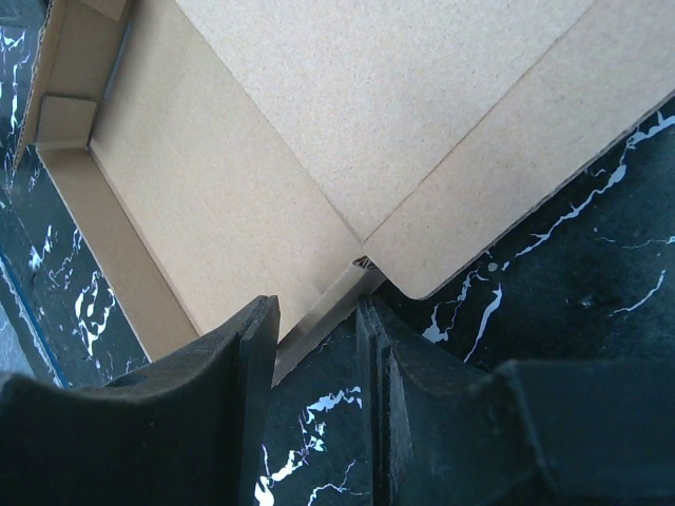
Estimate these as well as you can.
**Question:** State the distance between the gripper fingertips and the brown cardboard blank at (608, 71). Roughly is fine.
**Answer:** 0.11 m

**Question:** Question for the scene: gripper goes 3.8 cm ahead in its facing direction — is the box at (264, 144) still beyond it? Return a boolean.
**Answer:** true

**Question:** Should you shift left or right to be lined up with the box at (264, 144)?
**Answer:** left

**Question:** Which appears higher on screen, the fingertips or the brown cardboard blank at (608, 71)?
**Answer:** the brown cardboard blank at (608, 71)

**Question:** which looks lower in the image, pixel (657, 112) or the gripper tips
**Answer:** the gripper tips

